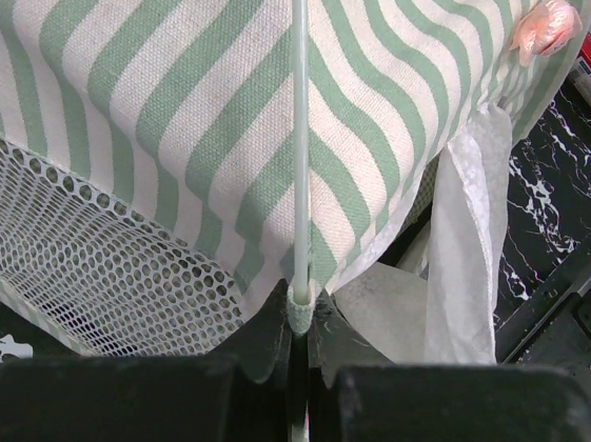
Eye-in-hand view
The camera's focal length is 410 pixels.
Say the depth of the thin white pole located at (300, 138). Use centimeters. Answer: 11.2 centimeters
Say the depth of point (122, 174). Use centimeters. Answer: 15.4 centimeters
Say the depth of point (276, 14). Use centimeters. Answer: 12.0 centimeters
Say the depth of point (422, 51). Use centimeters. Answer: 15.8 centimeters
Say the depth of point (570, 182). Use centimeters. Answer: 59.4 centimeters
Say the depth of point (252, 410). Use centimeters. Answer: 4.5 centimeters
